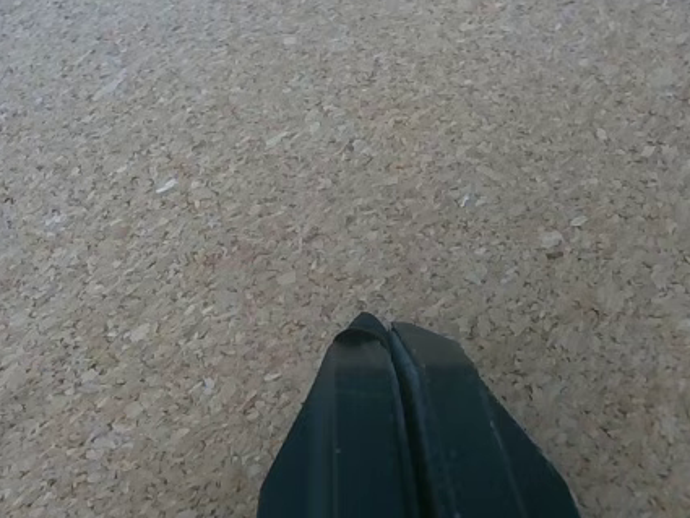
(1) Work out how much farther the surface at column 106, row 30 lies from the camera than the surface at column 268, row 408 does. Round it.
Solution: about 7 centimeters
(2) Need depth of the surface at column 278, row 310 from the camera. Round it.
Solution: about 11 centimeters
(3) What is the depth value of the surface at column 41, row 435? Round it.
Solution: about 10 centimeters
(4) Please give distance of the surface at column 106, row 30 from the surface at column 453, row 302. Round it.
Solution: about 13 centimeters
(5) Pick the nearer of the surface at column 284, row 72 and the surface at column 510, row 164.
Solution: the surface at column 510, row 164
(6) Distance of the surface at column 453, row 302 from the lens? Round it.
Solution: about 11 centimeters
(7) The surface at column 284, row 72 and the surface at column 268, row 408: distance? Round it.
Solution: about 9 centimeters
